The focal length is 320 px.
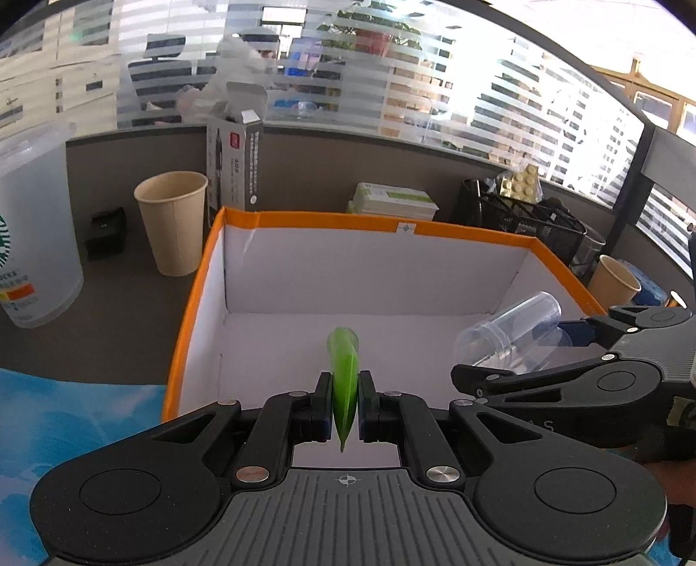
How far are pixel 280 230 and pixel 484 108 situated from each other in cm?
32.1

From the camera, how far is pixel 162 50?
9.44 inches

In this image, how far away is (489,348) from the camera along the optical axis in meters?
0.18

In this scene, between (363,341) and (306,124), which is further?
(306,124)

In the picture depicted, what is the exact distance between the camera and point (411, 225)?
0.25m

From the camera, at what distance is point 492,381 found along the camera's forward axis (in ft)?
0.49

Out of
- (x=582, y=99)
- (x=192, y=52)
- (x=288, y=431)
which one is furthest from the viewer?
(x=582, y=99)

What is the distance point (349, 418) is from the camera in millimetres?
110

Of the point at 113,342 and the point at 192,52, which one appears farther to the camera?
the point at 192,52

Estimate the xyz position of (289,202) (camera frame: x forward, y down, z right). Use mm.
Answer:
(393, -124, -76)

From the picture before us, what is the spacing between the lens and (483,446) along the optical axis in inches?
2.65

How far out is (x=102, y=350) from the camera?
215 mm

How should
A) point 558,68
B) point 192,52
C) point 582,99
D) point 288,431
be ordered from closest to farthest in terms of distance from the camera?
point 288,431 → point 192,52 → point 558,68 → point 582,99

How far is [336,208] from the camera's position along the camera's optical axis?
1.337ft

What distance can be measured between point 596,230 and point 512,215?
12.89 inches

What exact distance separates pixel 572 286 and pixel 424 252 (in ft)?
0.45

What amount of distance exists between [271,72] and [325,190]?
164mm

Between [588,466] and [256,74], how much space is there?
0.41 m

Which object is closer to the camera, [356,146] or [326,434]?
[326,434]

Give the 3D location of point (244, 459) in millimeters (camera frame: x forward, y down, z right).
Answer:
(63, 35, -23)

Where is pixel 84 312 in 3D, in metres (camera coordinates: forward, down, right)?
(0.239, 0.012, -0.259)

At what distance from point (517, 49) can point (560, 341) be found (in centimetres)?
37.4

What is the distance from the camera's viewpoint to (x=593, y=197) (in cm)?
44.7
